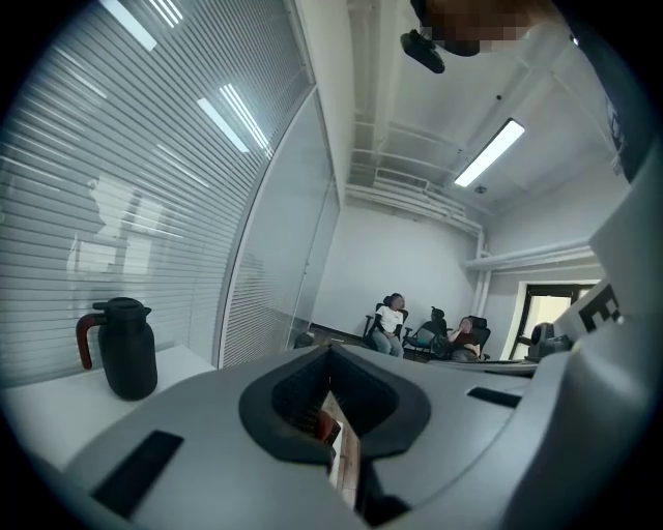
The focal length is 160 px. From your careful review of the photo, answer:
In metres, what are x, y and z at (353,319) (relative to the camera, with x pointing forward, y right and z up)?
(2.670, 0.408, -0.946)

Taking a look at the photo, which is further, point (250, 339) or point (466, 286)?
point (466, 286)

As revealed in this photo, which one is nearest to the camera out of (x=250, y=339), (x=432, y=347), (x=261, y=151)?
(x=261, y=151)

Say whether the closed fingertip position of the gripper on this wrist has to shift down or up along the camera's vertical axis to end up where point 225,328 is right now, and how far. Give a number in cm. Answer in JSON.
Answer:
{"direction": "down", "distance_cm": 23.9}

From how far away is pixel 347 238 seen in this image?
9.133 feet

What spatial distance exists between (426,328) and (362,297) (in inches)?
50.29

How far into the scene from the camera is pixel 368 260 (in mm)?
2731

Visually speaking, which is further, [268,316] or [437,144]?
[437,144]

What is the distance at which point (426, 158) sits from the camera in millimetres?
2023

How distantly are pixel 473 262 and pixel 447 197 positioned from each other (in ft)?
4.220

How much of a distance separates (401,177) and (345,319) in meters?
2.621

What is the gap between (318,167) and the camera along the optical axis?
50.03 inches

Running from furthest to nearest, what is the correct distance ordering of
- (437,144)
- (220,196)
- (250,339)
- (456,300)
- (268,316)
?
(456,300) → (437,144) → (268,316) → (250,339) → (220,196)

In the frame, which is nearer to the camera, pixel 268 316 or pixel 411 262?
pixel 268 316

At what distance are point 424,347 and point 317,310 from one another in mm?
1929

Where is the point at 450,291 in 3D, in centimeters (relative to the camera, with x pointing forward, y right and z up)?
(259.1, 231.7, -49.3)

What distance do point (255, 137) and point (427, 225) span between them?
10.332 feet

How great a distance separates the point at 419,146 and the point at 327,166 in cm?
163.1

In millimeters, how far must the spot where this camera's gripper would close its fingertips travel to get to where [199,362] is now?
565

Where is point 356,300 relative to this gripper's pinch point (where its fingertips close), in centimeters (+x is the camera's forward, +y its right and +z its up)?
(257.4, 45.0, -55.6)

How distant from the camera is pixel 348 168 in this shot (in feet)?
7.821

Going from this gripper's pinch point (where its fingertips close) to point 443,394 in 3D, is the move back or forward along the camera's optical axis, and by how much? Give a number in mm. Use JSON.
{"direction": "back", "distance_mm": 59}

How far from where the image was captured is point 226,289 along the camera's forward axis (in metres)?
0.616

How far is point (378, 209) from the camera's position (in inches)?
111.38

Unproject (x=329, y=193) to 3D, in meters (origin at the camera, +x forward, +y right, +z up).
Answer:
(1.832, -0.010, 0.907)

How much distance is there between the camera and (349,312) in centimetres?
268.0

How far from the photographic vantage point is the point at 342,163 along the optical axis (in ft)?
6.342
